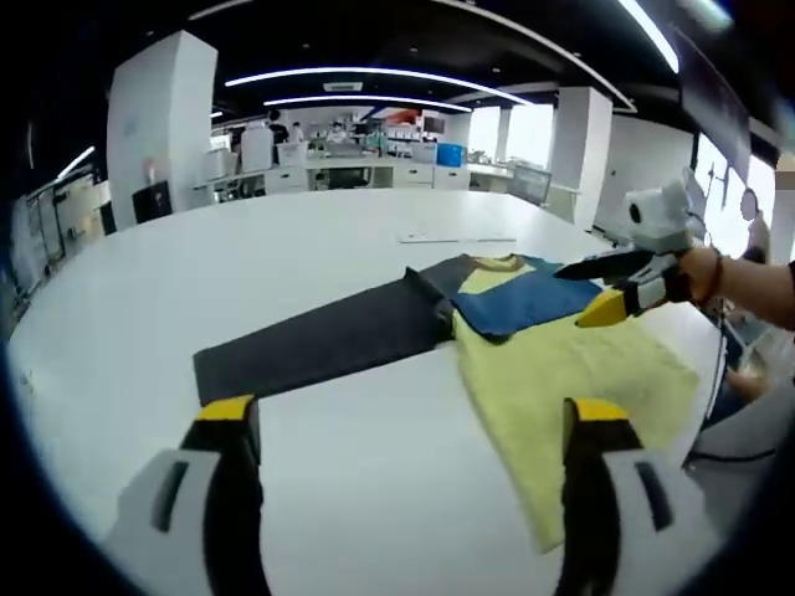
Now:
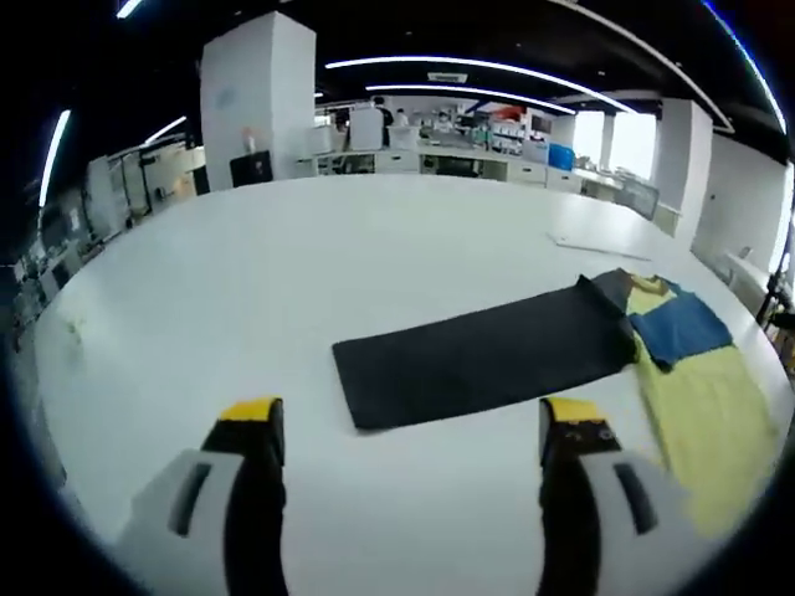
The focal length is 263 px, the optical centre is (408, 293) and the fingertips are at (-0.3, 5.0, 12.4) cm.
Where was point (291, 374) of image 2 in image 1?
[178, 388]
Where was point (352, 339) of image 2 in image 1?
[207, 348]
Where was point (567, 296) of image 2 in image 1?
[390, 288]
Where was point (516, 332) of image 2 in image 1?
[331, 326]
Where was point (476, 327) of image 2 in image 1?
[300, 326]
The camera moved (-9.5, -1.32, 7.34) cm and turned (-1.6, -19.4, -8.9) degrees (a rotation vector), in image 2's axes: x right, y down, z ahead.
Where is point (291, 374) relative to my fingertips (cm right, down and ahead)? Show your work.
Same point in image 1: (178, 388)
Lens distortion: too large to triangulate
Depth ≈ 19.1 cm
Right of the camera ≈ -9.5 cm
Down from the camera ≈ 6.6 cm
From the fingertips = (right, down, depth) − fingertips = (-9.5, 6.6, 19.1) − (-0.3, 5.0, 12.4) = (-9.2, 1.6, 6.7) cm
Between the fingers? no
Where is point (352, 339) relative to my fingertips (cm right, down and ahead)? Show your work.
Same point in image 1: (207, 348)
Lens distortion: too large to triangulate
Depth ≈ 22.7 cm
Right of the camera ≈ -5.0 cm
Down from the camera ≈ 4.1 cm
From the fingertips = (right, down, depth) − fingertips = (-5.0, 4.1, 22.7) − (-0.3, 5.0, 12.4) = (-4.7, -0.9, 10.3) cm
Between the fingers? no
